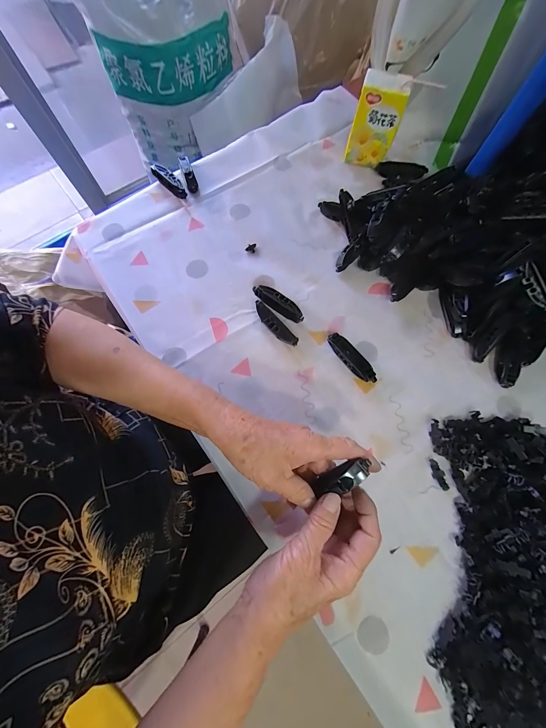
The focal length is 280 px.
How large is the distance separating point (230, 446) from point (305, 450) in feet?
0.215

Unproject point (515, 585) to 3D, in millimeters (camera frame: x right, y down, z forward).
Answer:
(240, 219, 277)

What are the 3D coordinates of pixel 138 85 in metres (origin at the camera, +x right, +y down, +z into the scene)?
(-0.325, -0.672, 0.677)

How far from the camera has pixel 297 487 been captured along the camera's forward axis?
248 mm

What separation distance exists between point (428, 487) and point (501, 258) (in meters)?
0.301

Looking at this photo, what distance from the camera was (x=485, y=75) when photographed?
0.377m

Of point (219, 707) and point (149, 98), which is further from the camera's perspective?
point (149, 98)

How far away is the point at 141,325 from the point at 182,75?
69.9cm

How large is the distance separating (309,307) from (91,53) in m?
1.847

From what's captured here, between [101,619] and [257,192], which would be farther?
[257,192]

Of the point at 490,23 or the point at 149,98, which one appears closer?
the point at 490,23

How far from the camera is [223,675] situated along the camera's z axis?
8.32 inches

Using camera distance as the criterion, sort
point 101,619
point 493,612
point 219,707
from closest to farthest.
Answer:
point 219,707
point 101,619
point 493,612

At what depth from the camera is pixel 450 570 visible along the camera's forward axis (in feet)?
1.004

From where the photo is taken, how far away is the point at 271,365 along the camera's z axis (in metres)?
0.374

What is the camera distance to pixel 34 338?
0.823 feet

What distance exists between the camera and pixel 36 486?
8.78 inches

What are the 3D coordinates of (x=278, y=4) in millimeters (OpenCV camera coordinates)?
(13, -867, 674)

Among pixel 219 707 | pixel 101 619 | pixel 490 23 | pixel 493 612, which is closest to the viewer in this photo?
pixel 219 707

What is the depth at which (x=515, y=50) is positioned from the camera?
0.356 meters

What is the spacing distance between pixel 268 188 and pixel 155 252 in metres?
0.209

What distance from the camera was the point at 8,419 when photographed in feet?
0.721

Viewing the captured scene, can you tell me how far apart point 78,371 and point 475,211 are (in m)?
0.510
